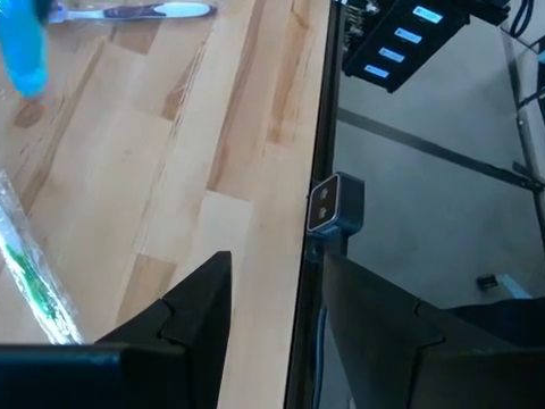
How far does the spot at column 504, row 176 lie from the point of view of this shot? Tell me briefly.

That's 192.3 centimetres.

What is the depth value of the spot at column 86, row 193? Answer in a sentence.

The camera is 27.6 centimetres from the spot at column 86, row 193.

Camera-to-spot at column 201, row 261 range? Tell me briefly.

I'd say 28.9 centimetres.

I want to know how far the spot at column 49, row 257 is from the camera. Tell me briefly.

Close to 24.9 centimetres.

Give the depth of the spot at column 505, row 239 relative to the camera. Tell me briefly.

It's about 174.4 centimetres away.

